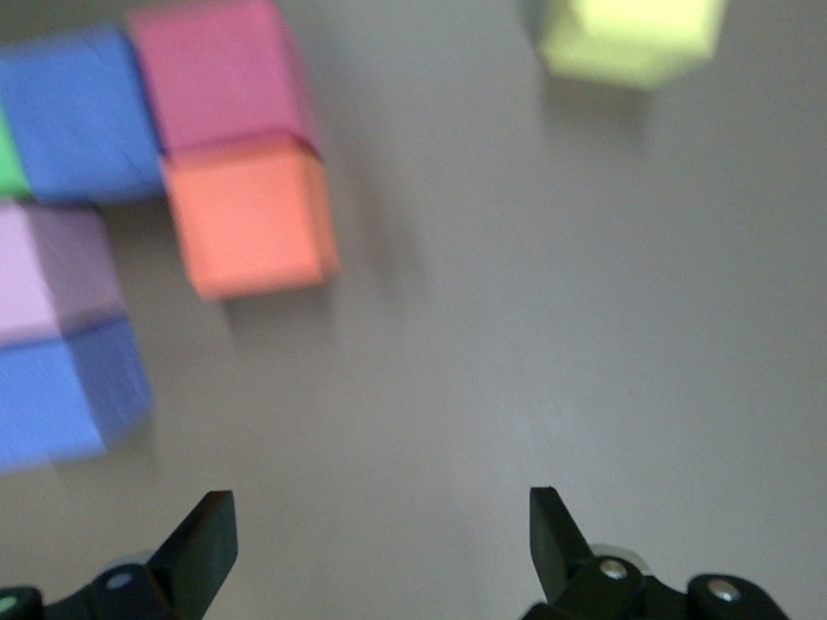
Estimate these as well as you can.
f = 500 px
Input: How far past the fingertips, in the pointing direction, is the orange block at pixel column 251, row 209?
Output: Approximately 7.2 cm
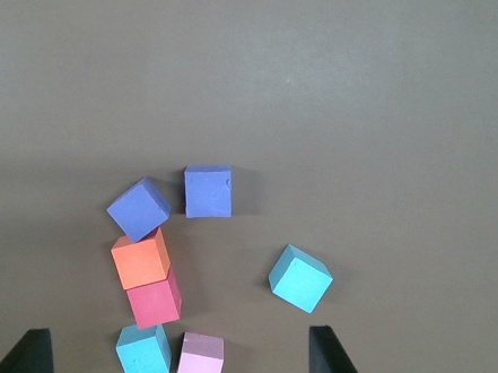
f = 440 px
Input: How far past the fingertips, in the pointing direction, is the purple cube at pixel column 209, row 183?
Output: Approximately 40.2 cm
